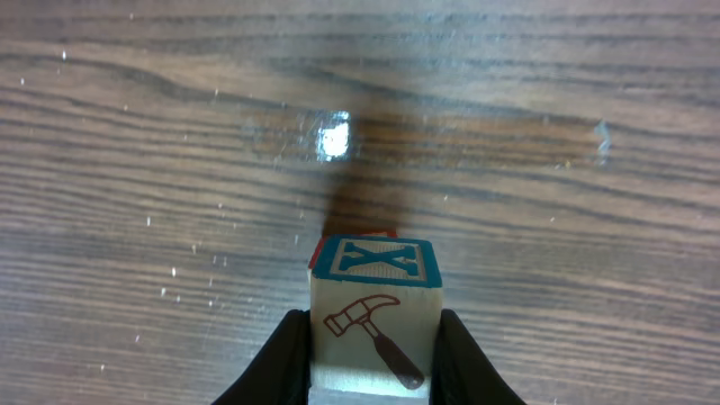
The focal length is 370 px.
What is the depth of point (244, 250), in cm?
14.6
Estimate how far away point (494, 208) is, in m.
0.137
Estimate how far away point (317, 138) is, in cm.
13.3
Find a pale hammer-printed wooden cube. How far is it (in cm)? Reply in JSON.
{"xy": [376, 282], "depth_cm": 8.4}
